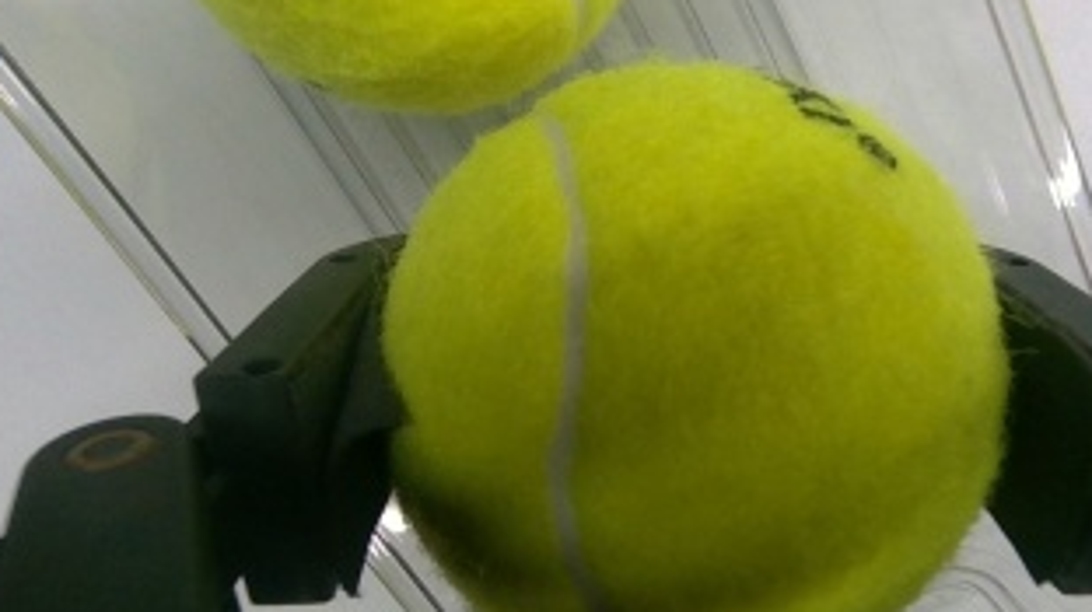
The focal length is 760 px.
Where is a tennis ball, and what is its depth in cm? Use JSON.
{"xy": [691, 337], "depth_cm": 6.7}
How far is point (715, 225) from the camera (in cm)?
6.7
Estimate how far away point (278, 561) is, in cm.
7.8
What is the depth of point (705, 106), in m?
0.072
